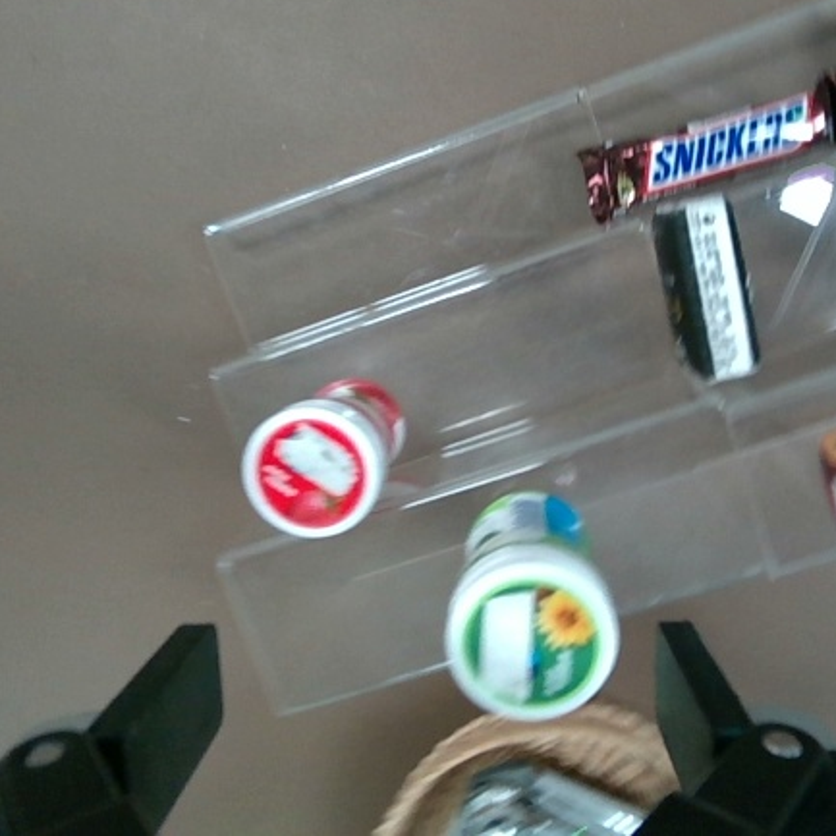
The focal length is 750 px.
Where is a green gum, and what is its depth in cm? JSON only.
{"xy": [531, 628], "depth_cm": 23.8}
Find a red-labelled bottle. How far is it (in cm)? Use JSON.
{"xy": [317, 466], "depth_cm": 29.7}
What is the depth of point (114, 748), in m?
0.104
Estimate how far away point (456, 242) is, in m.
0.450
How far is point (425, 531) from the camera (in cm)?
47.5
